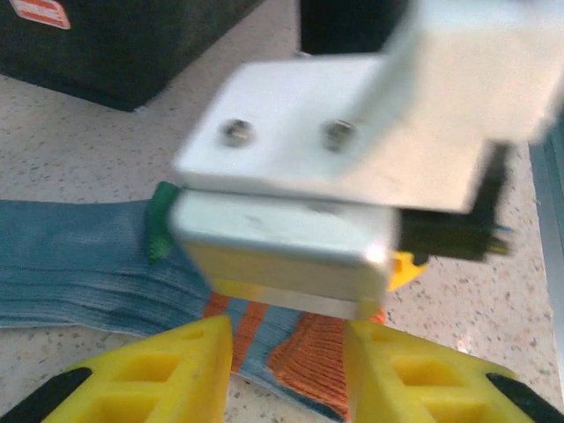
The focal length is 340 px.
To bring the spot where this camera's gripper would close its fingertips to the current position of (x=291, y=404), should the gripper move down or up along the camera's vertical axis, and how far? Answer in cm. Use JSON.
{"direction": "down", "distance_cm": 5.4}

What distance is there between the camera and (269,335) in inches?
6.46

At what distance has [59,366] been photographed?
0.16m

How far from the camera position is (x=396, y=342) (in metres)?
0.07

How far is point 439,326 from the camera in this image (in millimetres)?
181

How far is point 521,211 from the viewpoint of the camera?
0.765ft

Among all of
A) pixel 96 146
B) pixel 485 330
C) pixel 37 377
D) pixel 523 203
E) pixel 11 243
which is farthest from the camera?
pixel 96 146

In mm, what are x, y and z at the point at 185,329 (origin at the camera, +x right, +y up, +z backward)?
(-23, -28, -82)

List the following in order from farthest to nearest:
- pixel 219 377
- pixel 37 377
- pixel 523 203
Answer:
pixel 523 203 > pixel 37 377 > pixel 219 377

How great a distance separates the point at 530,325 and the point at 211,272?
193 millimetres

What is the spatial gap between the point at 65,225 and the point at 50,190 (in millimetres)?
36

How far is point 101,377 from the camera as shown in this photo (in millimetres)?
61

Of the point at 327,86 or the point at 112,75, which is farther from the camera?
the point at 112,75

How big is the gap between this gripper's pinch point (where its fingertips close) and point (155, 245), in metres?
0.13

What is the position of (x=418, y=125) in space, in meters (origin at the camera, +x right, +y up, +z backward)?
(0.019, 0.012, -0.048)

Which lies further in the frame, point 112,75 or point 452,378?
point 112,75

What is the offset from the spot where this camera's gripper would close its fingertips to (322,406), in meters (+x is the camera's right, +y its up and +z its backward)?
(0.017, -0.053, -0.059)

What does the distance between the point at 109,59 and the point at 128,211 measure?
0.400 ft

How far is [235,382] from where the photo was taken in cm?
16.1

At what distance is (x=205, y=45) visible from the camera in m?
0.35

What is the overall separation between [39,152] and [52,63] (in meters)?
0.08

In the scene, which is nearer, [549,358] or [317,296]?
[317,296]

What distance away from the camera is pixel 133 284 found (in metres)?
0.19

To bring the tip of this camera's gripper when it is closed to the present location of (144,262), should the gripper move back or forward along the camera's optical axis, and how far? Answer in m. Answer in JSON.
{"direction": "forward", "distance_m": 0.106}

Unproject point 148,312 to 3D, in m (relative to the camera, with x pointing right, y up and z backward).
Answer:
(-0.071, -0.054, -0.181)

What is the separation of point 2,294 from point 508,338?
268 millimetres
